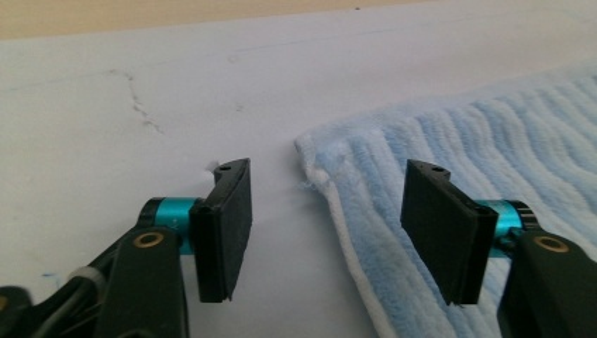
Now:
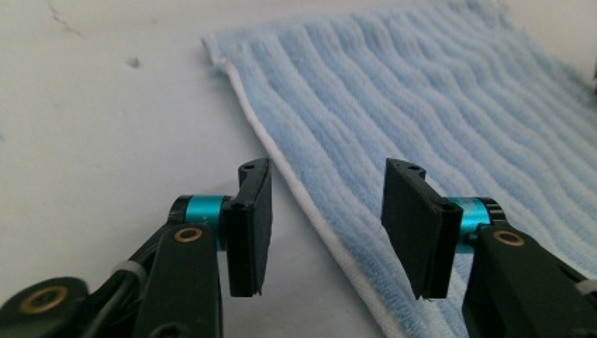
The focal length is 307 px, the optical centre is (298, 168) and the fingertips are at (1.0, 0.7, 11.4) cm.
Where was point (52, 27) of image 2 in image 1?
[130, 120]
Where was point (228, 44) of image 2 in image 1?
[326, 146]
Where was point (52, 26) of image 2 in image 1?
[130, 118]
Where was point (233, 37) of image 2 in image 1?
[330, 136]
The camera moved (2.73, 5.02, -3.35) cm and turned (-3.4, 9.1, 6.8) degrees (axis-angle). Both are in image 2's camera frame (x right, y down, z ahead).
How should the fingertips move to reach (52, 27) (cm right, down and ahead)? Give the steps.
In image 1: (130, 120)
Lens distortion: small
Without the rotation = (130, 120) rotated by (3.4, -9.1, -6.8) degrees = (51, 121)
Shift in y = 121 − 27 = 94 px
Pixels from centre = 121 − 168 = -47 px
Depth = (focal length × move down − pixels from centre × move ahead) ÷ shift = (307 × 5.02 − (-47) × (-3.35)) ÷ 94 = (1541.14 − 157.45) ÷ 94 = 1383.69 ÷ 94 = 14.7 cm
Right of the camera ≈ -11.9 cm
Down from the camera ≈ -6.9 cm
Offset = (right, down, depth) − fingertips = (-11.9, -6.9, 14.7) − (1.0, 0.7, 11.4) = (-12.9, -7.6, 3.3) cm
If I closed now, would that point be between the fingertips? no
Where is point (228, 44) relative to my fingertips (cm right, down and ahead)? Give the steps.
In image 1: (326, 146)
Lens distortion: small
Without the rotation = (326, 146) rotated by (3.4, -9.1, -6.8) degrees = (273, 127)
Shift in y = 127 − 44 = 83 px
Pixels from centre = 127 − 168 = -41 px
Depth = (focal length × move down − pixels from centre × move ahead) ÷ shift = (307 × 5.02 − (-41) × (-3.35)) ÷ 83 = (1541.14 − 137.35) ÷ 83 = 1403.79 ÷ 83 = 16.9 cm
Right of the camera = (x − centre x) × depth ÷ focal length = (228 − 298) × 16.9 ÷ 307 = -3.9 cm
Down from the camera = (y − centre y) × depth ÷ focal length = (44 − 168) × 16.9 ÷ 307 = -6.8 cm
Offset = (right, down, depth) − fingertips = (-3.9, -6.8, 16.9) − (1.0, 0.7, 11.4) = (-4.9, -7.5, 5.5) cm
If I closed now, would that point be between the fingertips? no
